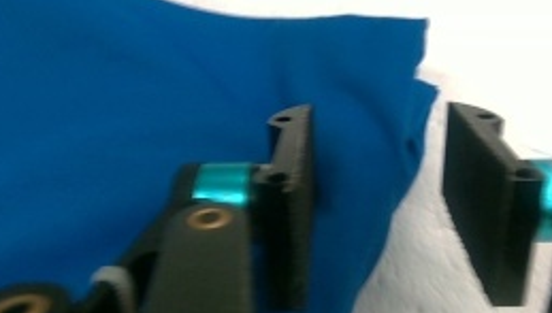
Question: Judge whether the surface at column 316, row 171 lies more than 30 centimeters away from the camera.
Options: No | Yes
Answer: No

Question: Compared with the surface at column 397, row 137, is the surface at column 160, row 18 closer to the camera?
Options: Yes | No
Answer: No

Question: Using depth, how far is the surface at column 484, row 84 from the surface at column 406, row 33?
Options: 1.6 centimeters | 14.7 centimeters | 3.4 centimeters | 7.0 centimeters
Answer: 3.4 centimeters

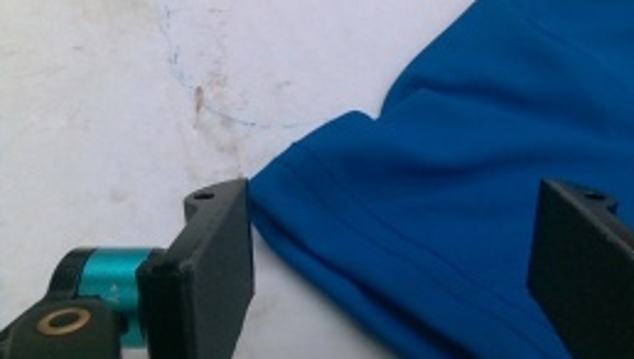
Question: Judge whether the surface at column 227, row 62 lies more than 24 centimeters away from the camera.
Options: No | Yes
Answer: No

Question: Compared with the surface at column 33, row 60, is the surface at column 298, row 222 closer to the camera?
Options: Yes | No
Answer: Yes

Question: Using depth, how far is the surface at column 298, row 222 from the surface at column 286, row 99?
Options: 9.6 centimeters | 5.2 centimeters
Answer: 5.2 centimeters

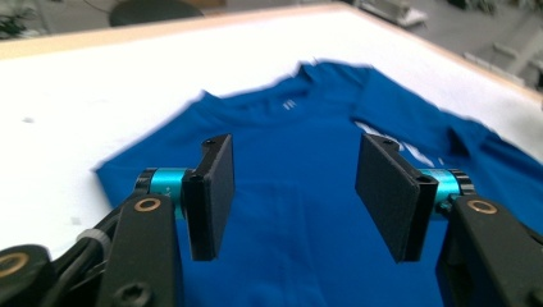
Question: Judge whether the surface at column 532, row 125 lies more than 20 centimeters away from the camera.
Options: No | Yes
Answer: Yes

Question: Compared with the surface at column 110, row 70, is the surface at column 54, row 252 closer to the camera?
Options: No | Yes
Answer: Yes

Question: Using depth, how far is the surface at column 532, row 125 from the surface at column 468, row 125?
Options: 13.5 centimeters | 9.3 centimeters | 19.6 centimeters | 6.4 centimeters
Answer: 13.5 centimeters

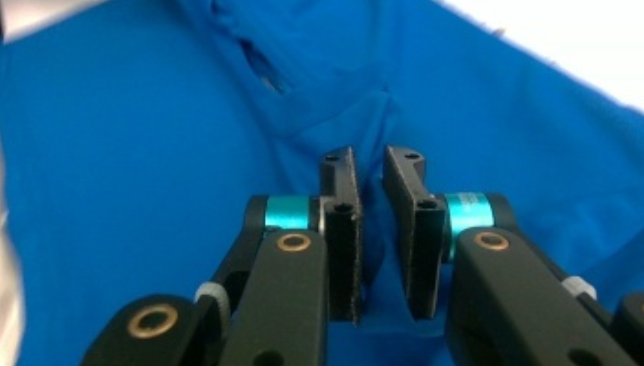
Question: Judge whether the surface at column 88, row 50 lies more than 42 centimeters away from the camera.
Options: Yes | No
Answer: No

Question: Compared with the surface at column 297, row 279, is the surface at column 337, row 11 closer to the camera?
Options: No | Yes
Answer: No

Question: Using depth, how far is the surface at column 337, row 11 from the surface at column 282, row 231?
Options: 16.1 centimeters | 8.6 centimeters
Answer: 16.1 centimeters

